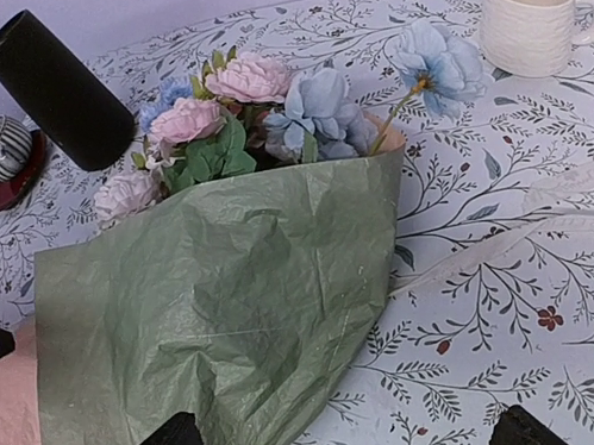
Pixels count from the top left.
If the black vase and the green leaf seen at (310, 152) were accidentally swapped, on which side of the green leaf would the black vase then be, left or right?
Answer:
right
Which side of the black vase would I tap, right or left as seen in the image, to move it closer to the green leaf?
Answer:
left
